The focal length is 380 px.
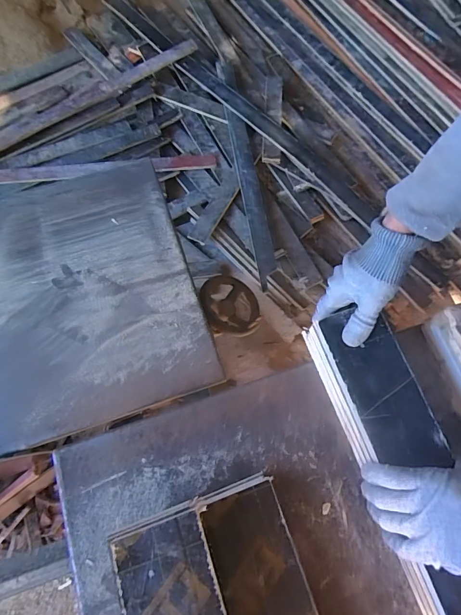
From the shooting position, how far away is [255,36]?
5.914 ft

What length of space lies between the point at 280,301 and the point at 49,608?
0.947 m

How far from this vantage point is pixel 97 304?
537mm

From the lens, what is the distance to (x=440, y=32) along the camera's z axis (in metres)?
1.784

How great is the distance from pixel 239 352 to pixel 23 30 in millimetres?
1596

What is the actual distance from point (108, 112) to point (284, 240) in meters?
0.835

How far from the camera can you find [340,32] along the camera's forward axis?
1.807m

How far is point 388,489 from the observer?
1.282 feet

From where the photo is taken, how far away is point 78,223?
0.582 meters

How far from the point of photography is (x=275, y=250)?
1284mm

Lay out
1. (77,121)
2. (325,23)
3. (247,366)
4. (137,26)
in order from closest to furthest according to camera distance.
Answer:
(247,366) → (77,121) → (137,26) → (325,23)

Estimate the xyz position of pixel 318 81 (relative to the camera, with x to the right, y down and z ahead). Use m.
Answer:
(0.400, -1.030, 1.729)

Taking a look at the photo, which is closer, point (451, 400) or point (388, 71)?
point (451, 400)

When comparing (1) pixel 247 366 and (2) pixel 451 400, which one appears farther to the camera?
(1) pixel 247 366

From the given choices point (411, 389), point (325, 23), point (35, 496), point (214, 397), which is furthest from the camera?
point (325, 23)

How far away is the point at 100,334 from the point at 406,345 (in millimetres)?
427

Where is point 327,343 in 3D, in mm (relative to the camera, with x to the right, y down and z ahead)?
(116, 43, 453)

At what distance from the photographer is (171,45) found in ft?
5.170

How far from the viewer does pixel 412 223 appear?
1.277 feet

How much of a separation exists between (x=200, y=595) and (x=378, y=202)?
4.357ft

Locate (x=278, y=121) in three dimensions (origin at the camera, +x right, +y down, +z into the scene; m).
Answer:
(0.187, -0.727, 1.486)

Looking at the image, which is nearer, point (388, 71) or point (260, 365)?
point (260, 365)

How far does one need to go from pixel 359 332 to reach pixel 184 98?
141.8 cm
